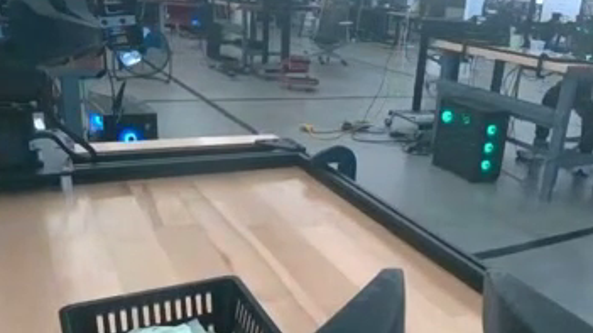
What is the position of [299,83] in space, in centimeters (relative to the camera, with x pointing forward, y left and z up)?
(470.0, -5.1, 68.7)

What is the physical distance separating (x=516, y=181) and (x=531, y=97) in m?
0.669

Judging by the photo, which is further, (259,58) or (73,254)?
(259,58)

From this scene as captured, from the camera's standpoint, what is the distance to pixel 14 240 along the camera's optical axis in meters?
0.568

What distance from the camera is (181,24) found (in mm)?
4867

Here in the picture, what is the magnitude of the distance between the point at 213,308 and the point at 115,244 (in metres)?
0.213

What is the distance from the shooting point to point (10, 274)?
0.503 m

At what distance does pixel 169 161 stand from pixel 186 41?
4.582 meters

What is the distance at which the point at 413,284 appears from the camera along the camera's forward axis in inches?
19.57

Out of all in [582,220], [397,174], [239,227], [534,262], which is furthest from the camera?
[397,174]

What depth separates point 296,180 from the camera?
0.780m

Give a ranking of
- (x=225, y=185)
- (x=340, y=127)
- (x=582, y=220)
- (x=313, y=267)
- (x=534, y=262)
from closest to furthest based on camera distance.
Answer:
1. (x=313, y=267)
2. (x=225, y=185)
3. (x=534, y=262)
4. (x=582, y=220)
5. (x=340, y=127)

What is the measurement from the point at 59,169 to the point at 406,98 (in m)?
4.088

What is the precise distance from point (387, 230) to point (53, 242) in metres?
0.341

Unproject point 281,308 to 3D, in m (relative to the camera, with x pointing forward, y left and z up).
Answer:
(0.458, 0.012, -0.119)

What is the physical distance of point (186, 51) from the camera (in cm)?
509.0

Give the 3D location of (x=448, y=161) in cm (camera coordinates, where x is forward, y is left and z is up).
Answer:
(363.6, -104.4, 3.7)

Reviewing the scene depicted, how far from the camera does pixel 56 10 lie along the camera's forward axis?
53.3cm

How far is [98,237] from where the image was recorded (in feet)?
1.909

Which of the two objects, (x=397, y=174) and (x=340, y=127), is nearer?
(x=397, y=174)

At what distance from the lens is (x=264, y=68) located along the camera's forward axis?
4.853 m

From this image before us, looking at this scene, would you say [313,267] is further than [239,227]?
No

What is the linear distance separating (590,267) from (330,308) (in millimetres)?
2258
